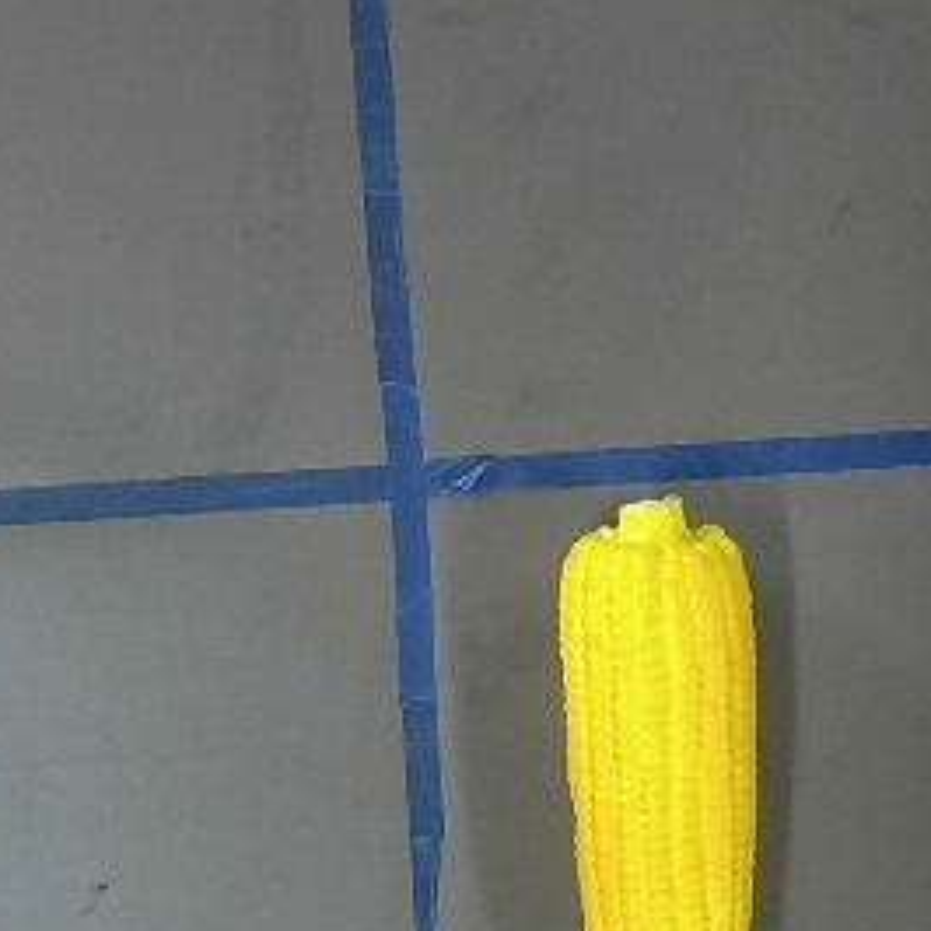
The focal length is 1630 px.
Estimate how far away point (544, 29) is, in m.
0.428
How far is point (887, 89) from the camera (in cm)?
43.7
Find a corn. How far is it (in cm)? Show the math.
Pixel: (659, 617)
Edges: (575, 834), (754, 834)
Size in pixels = 754 − 575 = 179 px
True size ≈ 4.8 cm
Depth = focal length × true size / size in pixels = 1630 × 4.8 / 179 = 43.7 cm
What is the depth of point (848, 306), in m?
0.448
